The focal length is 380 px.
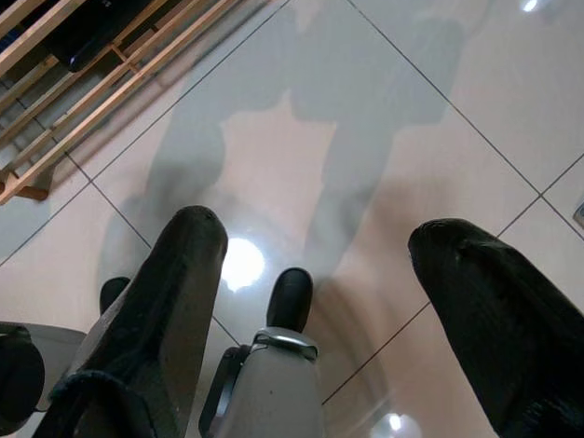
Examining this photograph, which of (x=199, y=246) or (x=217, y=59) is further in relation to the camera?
(x=217, y=59)

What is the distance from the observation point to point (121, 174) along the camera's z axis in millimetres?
685

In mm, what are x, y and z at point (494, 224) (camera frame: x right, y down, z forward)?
(350, 9, 652)

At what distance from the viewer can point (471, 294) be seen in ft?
0.247

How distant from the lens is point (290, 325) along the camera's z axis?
60.6 centimetres

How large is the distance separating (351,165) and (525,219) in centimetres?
31.5

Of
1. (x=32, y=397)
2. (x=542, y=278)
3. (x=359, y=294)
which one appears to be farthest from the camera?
(x=359, y=294)

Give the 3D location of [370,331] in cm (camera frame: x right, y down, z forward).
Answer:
(13.4, 19.2, 64.8)

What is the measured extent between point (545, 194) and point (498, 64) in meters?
0.242

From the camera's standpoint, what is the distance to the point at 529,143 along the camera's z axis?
25.83 inches

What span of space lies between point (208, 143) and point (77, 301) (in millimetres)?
371

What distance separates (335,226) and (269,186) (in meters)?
0.136

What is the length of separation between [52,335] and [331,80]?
569 mm

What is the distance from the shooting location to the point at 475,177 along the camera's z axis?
657mm

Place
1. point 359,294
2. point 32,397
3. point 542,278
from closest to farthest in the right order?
point 542,278, point 32,397, point 359,294

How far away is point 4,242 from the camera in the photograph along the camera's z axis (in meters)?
0.697

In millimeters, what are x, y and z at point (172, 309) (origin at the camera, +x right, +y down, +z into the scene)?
(-20, 15, 62)

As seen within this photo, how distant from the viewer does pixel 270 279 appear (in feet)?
2.180

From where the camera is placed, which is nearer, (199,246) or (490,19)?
(199,246)

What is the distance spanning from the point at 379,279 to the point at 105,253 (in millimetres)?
490

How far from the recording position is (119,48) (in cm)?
65.1

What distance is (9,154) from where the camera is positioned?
68.9 cm

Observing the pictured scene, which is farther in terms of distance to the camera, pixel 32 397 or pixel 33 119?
pixel 33 119
